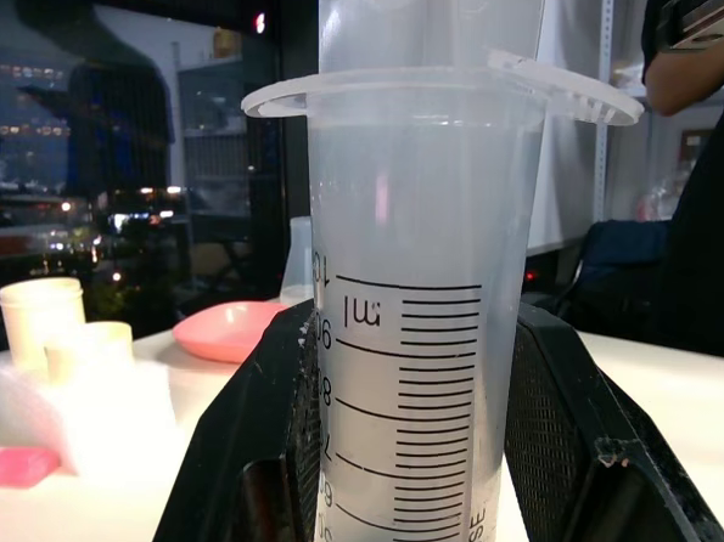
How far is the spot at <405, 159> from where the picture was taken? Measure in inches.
Around 2.7 inches
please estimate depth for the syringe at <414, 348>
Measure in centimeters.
Around 7.1 centimeters
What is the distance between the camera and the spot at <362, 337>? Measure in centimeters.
Around 7.3 centimeters
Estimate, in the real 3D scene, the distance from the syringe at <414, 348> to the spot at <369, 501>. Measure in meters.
Around 0.029 meters
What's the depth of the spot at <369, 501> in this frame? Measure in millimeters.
Around 79 millimeters
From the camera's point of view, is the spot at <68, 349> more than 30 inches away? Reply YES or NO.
NO
